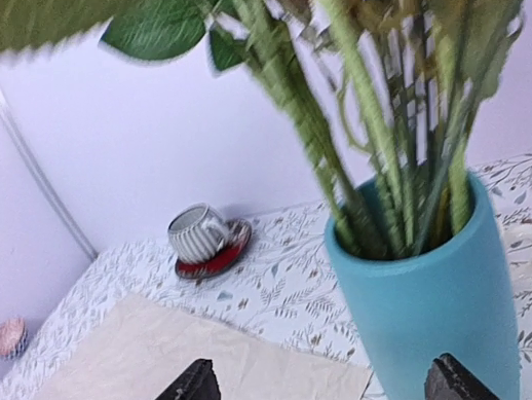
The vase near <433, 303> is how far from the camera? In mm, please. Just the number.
115
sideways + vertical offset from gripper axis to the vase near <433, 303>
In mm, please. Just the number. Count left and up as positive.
(-39, +4)
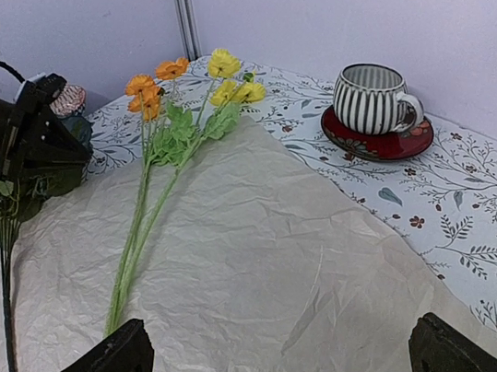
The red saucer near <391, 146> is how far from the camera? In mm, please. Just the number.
389
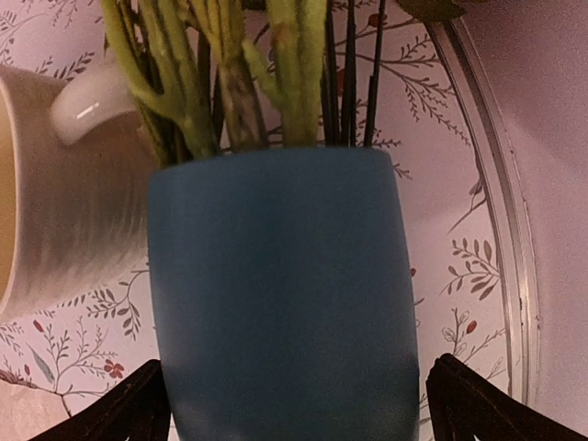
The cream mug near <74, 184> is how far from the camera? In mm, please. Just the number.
81
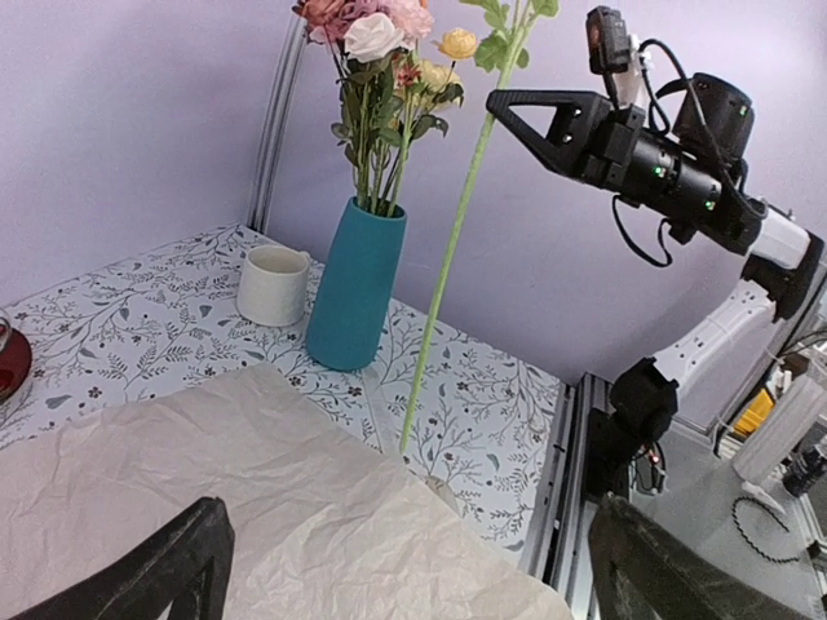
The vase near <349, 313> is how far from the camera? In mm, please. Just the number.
520
